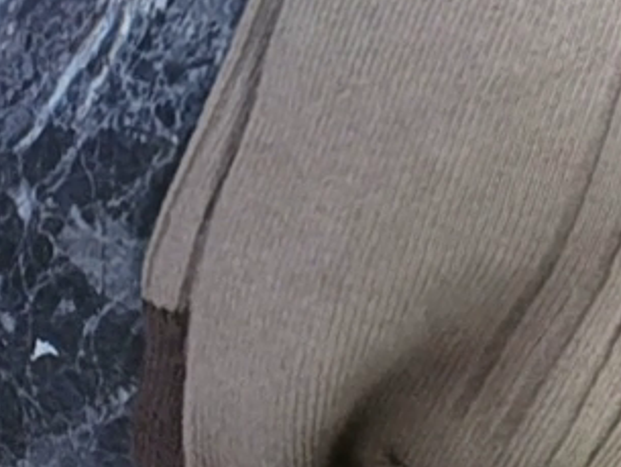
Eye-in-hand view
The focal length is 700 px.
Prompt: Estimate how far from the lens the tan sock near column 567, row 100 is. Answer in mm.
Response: About 82 mm.

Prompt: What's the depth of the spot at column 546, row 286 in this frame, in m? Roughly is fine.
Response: 0.08 m or so.

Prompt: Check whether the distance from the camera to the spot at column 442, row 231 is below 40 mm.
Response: no

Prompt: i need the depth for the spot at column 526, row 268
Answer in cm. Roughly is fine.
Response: Roughly 8 cm.

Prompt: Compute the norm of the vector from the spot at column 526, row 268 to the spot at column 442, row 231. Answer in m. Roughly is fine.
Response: The distance is about 0.01 m.

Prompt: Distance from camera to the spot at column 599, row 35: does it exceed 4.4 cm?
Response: yes

